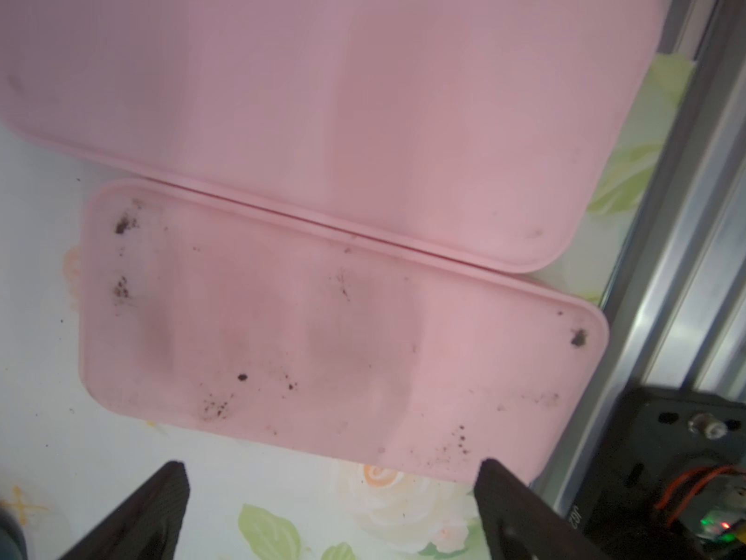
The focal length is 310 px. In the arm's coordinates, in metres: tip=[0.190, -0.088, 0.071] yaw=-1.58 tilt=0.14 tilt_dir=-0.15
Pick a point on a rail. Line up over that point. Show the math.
Rail: pixel (690, 242)
Where the gripper would land: (331, 397)
Error right in the picture ~ 0.158 m
Error up in the picture ~ 0.054 m
Picture right, in the arm's axes = (cos(yaw), sin(yaw)) = (cos(-1.58), sin(-1.58)) = (-0.009, -1.000)
Picture up, in the arm's axes = (-sin(yaw), cos(yaw)) = (1.000, -0.009)
Move = error right * picture right + error up * picture up = 0.158 * (-0.009, -1.000) + 0.054 * (1.000, -0.009) = (0.053, -0.158) m
New position = tip + move = (0.190, -0.088) + (0.053, -0.158) = (0.243, -0.246) m
Distance to move = sqrt(0.053**2 + (-0.158)**2) = 0.167 m
Already lined up (within 0.02 m)? 0.167 >= 0.02, so no
